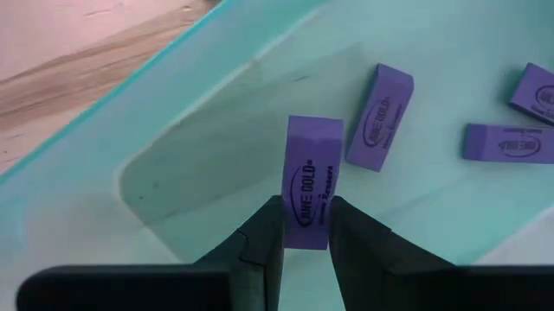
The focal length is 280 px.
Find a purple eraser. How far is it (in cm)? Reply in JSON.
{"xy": [312, 164], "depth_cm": 9.3}
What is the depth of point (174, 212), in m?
0.141
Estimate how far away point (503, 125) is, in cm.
15.4
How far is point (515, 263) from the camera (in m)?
0.178
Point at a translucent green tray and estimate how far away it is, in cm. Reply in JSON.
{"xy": [216, 147], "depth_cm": 13.7}
